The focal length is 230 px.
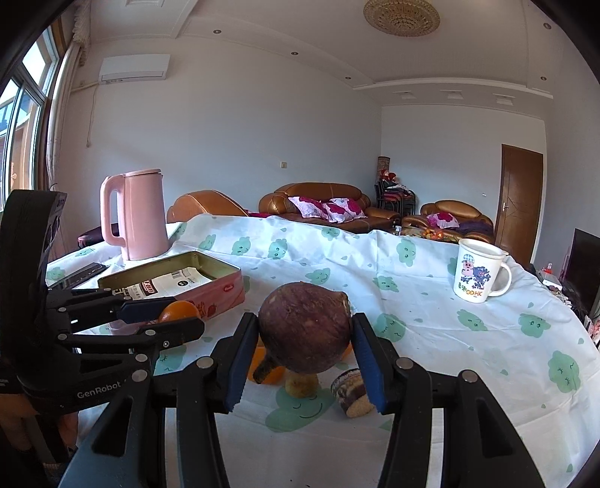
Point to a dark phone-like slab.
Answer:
[84, 274]

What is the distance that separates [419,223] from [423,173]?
4.579 feet

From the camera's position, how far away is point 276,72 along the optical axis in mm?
2442

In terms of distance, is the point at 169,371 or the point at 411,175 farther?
the point at 411,175

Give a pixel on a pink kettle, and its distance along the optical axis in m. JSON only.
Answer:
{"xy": [140, 214], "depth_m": 0.439}

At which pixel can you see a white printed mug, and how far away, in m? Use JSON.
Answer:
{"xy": [478, 276], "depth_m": 0.309}

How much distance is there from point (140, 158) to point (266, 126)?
1648 millimetres

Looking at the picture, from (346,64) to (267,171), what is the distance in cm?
220.6

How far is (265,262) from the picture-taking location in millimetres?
473

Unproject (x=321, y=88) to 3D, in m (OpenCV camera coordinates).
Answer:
(0.297, -2.782, 2.998)

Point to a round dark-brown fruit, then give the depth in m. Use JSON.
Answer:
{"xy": [305, 334], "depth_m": 0.099}

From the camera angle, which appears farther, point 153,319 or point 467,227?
point 467,227

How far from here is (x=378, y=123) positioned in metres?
4.145

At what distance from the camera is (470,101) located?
253.7 centimetres

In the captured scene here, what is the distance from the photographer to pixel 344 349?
0.106 metres

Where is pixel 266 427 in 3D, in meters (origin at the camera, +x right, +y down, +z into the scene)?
(-0.028, 0.131, 0.142)

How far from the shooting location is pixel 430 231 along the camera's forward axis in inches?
83.93

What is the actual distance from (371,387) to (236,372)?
0.051 meters

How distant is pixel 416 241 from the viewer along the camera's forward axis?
1.534ft

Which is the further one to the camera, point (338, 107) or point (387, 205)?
point (387, 205)

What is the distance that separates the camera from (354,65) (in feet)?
8.566
